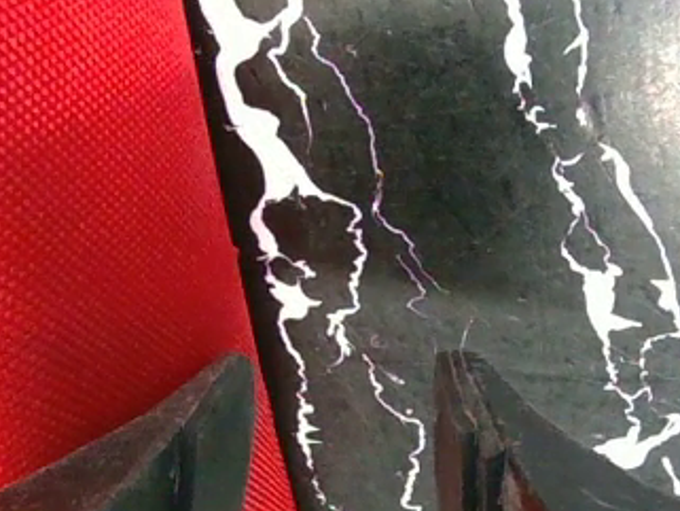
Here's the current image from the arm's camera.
Which is further off, point (670, 446) or point (113, 456)?
=> Point (670, 446)
Which is the far one, point (98, 20) or point (638, 357)?
=> Point (638, 357)
What distance separates point (301, 355) from the camera?
=> Approx. 18.9 centimetres
Give me the range from the camera to point (153, 316).
=> Approx. 14.1 centimetres
How far into the scene is point (22, 189), counting from the camera?
=> Approx. 11.8 centimetres
Point (670, 446) to point (153, 316), how far?
=> Approx. 11.4 centimetres
